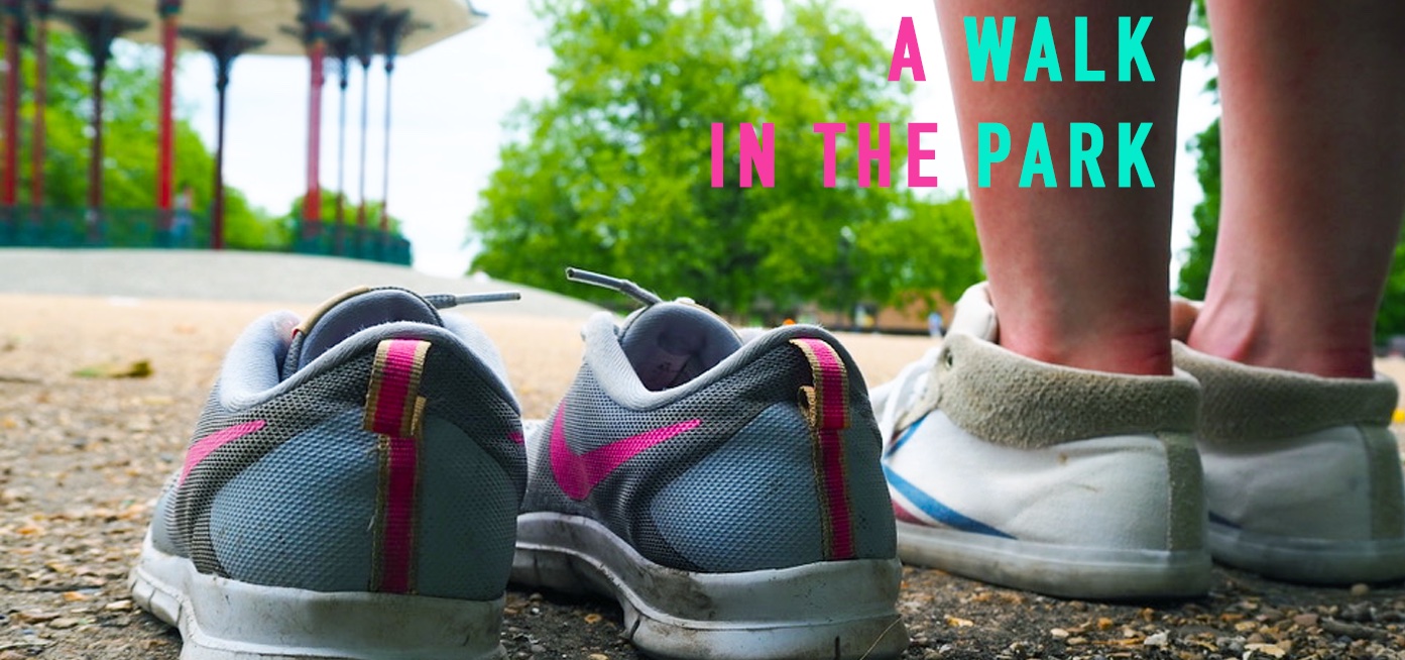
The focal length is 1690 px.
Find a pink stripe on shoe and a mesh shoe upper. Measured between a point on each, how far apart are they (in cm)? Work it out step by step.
Pink stripe on shoe: pixel (397, 455), depth ≈ 44.5 cm
Mesh shoe upper: pixel (335, 464), depth ≈ 44.5 cm
Gap in the image plane ≈ 1.7 cm
Depth gap = 44.5 − 44.5 = 0.0 cm
Straight-line distance = √(gap in the image plane² + depth gap²) = √(1.7² + 0.0²) = 1.7 cm
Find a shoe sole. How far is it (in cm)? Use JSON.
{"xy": [1058, 566], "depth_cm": 57.1}
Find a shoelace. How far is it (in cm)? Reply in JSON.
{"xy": [469, 299], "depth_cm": 54.2}
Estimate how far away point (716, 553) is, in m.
0.48
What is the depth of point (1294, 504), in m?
0.62
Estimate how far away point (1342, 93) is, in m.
0.63
